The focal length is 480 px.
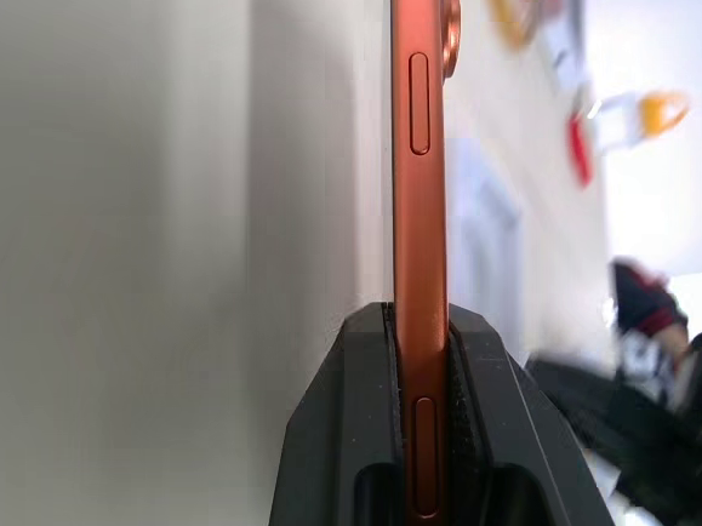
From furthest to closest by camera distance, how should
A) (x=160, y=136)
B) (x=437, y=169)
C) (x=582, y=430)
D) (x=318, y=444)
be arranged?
(x=582, y=430)
(x=160, y=136)
(x=437, y=169)
(x=318, y=444)

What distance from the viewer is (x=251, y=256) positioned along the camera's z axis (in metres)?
0.139

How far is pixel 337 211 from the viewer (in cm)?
17.9

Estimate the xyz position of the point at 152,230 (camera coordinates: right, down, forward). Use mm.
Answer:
(-47, -8, 114)

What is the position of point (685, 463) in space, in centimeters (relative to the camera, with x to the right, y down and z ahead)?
(11.9, 7.2, 16.3)

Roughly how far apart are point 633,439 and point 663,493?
0.071ft

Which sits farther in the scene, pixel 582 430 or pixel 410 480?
pixel 582 430

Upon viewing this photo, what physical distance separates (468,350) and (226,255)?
0.265ft

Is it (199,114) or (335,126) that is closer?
(199,114)

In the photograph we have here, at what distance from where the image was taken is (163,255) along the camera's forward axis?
0.115m

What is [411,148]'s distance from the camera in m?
0.083

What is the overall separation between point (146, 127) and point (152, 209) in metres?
0.020

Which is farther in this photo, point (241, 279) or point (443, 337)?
point (241, 279)

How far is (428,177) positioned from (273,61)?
0.339ft

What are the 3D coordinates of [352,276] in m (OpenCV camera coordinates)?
(0.001, 0.005, 0.180)

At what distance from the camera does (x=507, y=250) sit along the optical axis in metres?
0.323

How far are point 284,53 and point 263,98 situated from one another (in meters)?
0.023

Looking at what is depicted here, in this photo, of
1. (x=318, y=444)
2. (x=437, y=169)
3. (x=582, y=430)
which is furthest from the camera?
(x=582, y=430)

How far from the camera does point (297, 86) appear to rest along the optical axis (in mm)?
171

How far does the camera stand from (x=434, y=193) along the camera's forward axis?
81 mm

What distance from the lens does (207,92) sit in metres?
0.136

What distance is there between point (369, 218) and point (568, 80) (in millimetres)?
437

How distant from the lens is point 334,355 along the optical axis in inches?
2.95
